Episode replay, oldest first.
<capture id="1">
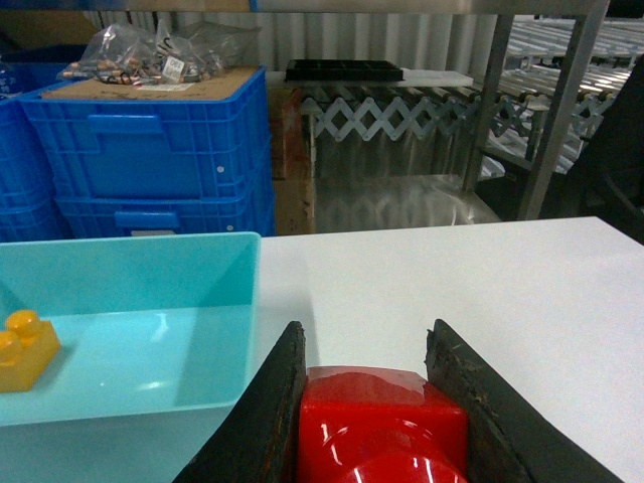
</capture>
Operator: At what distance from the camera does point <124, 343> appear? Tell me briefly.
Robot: Roughly 0.450 meters.
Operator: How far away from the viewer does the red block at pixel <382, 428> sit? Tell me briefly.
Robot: Roughly 0.071 meters.
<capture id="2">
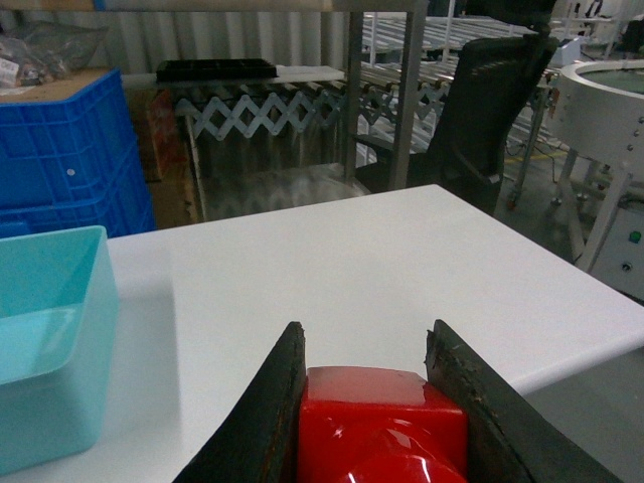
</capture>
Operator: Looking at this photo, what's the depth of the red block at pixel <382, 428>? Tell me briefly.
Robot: Approximately 0.071 meters.
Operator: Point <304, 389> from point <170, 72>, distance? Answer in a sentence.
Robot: They're about 1.796 meters apart.
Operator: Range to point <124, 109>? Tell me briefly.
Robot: About 0.912 meters from the camera.
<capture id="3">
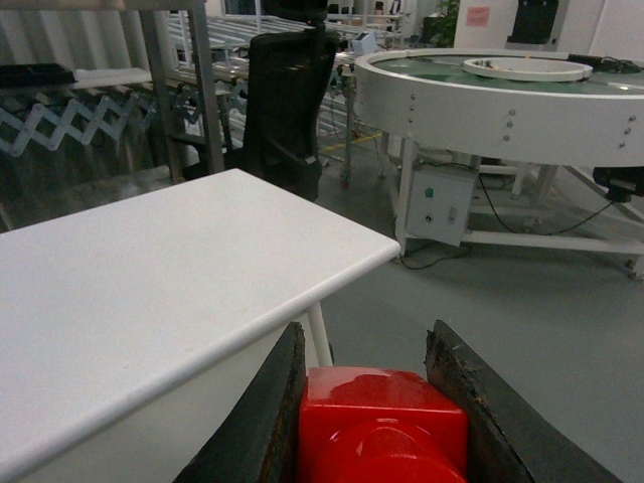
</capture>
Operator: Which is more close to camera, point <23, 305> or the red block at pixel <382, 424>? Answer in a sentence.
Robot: The red block at pixel <382, 424> is closer.
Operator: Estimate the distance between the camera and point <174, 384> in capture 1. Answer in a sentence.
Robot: It's about 0.404 meters away.
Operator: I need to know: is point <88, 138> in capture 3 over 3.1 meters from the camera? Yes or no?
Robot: No
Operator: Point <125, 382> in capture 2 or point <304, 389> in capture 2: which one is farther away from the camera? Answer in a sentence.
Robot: Point <125, 382> in capture 2 is farther.
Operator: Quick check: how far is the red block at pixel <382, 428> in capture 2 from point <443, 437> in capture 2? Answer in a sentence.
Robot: My estimate is 0.014 meters.
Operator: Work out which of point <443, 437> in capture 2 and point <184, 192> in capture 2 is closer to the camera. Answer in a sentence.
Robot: Pretty sure it's point <443, 437> in capture 2.
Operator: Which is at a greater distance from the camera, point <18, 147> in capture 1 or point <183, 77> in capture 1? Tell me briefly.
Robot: point <183, 77> in capture 1
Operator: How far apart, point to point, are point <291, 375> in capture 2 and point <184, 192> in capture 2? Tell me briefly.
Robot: Around 1.161 meters, point to point.
